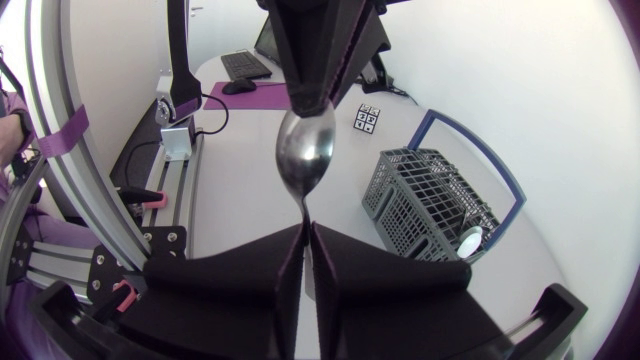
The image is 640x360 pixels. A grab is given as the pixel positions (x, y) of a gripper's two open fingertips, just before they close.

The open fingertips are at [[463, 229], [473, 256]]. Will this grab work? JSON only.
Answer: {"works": false, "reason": "blocked"}

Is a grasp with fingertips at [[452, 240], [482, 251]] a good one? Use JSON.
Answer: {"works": true}

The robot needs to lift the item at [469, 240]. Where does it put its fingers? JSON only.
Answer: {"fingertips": [[453, 229], [480, 257]]}

